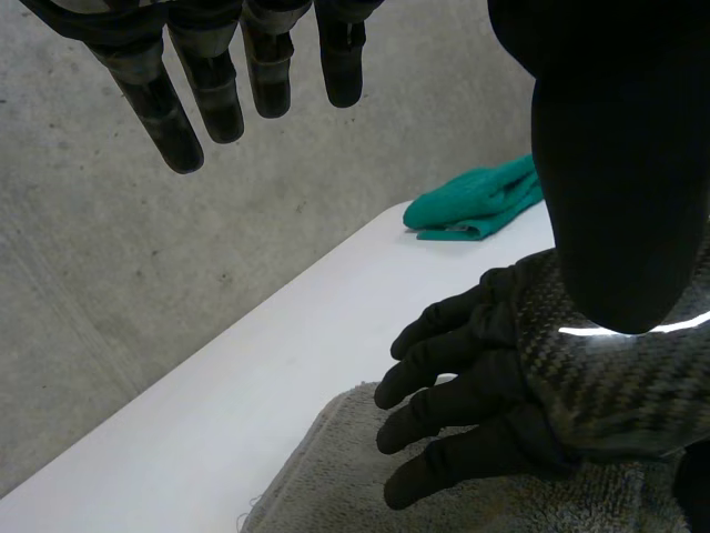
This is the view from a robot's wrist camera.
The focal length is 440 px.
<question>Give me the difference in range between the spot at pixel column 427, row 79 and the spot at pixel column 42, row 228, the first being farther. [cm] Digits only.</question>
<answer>54.8</answer>
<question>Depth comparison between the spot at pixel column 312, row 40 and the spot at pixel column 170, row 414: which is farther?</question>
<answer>spot at pixel column 312, row 40</answer>
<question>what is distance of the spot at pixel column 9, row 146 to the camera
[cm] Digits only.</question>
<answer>55.5</answer>
